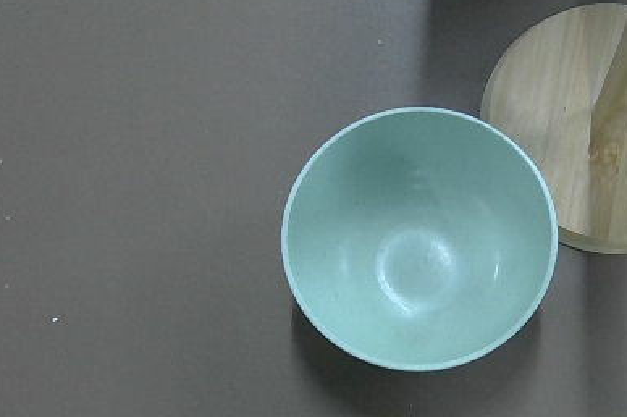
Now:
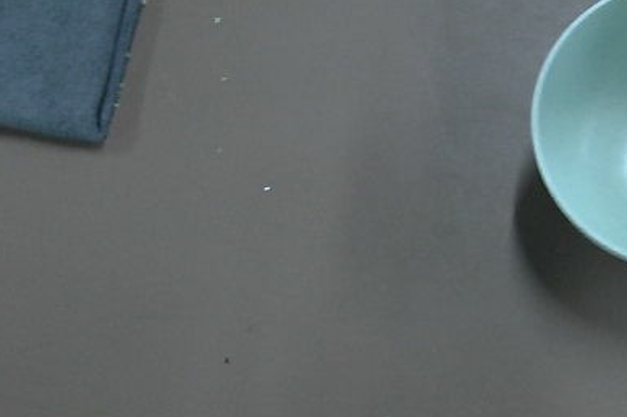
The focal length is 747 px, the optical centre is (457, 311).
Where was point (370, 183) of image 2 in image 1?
[155, 306]
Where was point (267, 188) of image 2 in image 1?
[55, 318]
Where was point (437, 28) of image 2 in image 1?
[209, 156]
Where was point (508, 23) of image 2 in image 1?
[275, 147]
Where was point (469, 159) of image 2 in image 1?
[247, 275]
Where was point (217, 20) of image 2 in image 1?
out of view
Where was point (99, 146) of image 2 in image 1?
out of view
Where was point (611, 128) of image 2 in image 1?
[370, 238]
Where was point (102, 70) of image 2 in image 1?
out of view
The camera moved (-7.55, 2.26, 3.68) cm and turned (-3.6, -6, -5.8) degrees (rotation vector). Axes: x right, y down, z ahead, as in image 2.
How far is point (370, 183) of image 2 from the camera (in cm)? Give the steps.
In image 1: (155, 306)
Lens distortion: small
Corrected for the turn = (155, 306) rotated by (3.6, 6, 5.8) degrees = (246, 234)
Shift in x = 246 - 370 = -124 px
Pixels from centre = 246 - 457 = -211 px
Depth = (focal length · move right - pixels from centre · move ahead) / shift = (747 · (-7.55) - (-211) · 3.68) / (-124) = (-5639.85 - (-776.48)) / (-124) = -4863.37 / (-124) = 39.2 cm
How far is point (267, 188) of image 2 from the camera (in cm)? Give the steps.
In image 1: (55, 318)
Lens distortion: small
Corrected for the turn = (55, 318) rotated by (3.6, 6, 5.8) degrees = (153, 237)
Shift in x = 153 - 267 = -114 px
Pixels from centre = 153 - 457 = -304 px
Depth = (focal length · move right - pixels from centre · move ahead) / shift = (747 · (-7.55) - (-304) · 3.68) / (-114) = (-5639.85 - (-1118.72)) / (-114) = -4521.13 / (-114) = 39.7 cm
